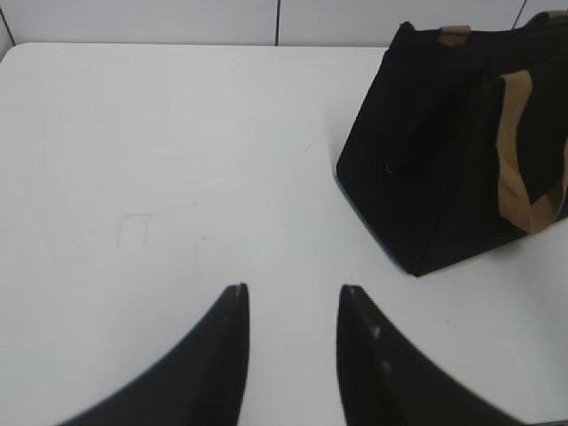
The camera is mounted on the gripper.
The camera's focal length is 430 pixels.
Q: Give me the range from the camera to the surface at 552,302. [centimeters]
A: 40.7 centimeters.
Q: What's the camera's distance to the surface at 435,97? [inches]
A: 13.7 inches.
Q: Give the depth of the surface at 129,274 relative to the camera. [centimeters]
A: 41.0 centimeters.
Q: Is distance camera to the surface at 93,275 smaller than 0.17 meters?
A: No.
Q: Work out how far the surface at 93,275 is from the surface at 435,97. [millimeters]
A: 340 millimeters.
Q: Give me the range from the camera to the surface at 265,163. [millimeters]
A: 523 millimeters.
